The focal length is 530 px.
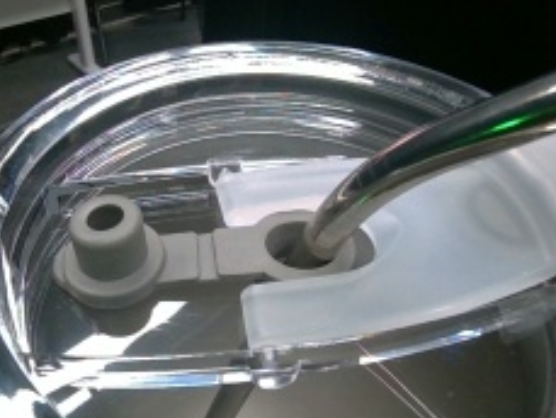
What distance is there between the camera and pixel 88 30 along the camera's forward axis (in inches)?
75.91

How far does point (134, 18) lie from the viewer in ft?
8.213

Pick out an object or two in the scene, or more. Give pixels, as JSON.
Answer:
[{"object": "metal straw", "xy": [530, 88]}, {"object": "clear lid", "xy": [108, 302]}, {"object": "grey stopper", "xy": [108, 249]}]

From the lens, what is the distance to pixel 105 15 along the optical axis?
2.418m

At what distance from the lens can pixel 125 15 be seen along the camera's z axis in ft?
8.113

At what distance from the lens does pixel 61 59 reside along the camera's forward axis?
2148 millimetres

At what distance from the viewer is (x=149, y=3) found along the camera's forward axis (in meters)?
2.495

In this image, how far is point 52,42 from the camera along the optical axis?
2.267 m
